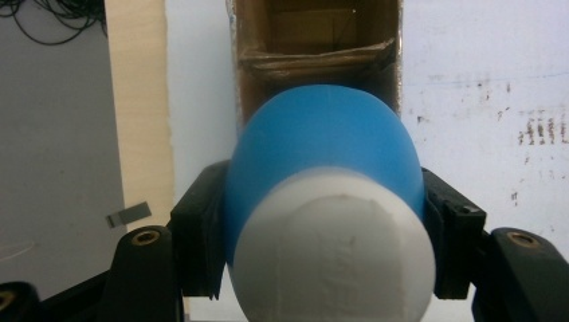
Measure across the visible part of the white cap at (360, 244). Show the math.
Real size ≈ 4.1 cm
Endpoints: (238, 244), (430, 244)
Size in pixels = 430 - 238 = 192 px
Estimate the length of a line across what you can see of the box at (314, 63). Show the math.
Real size ≈ 10.4 cm
Endpoints: (234, 63), (399, 63)
Size in pixels = 399 - 234 = 165 px
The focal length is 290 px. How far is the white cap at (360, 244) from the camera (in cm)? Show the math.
Depth = focal length · real size / size in pixels = 290 · 4.1 / 192 = 6.2 cm
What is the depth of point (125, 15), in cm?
37.8
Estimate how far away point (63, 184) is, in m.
1.109
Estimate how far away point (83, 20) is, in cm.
104.4
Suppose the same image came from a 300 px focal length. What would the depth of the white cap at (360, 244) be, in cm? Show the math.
Depth = focal length · real size / size in pixels = 300 · 4.1 / 192 = 6.4 cm
